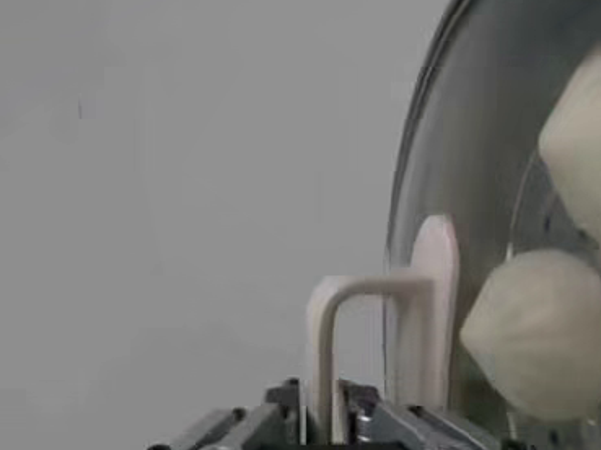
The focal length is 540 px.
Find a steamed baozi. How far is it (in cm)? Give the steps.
Pixel: (538, 331)
Opposite edges: (512, 405), (583, 263)
Size in the image = sqrt((583 - 512)^2 + (405 - 263)^2) = 159 px
Real size: about 7.1 cm
Depth = focal length * real size / size in the image = 540 * 7.1 / 159 = 24.1 cm
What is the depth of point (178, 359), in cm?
52.3
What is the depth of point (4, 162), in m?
0.488
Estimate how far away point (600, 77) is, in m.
0.172
